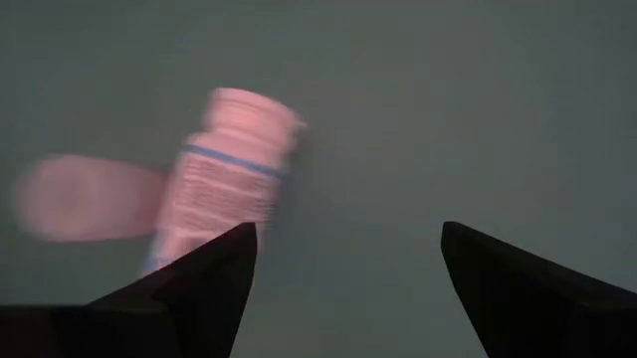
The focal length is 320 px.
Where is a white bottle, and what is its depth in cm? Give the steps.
Position in the image: (220, 197)
Opposite edges: (174, 173), (270, 208)
Span in pixels = sqrt((270 - 174)^2 + (208 - 173)^2) = 102 px
Real span ≈ 4.5 cm
Depth = focal length * real span / span in pixels = 320 * 4.5 / 102 = 14.1 cm
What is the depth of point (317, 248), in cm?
16.9
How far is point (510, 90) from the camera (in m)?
0.17
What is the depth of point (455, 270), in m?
0.10
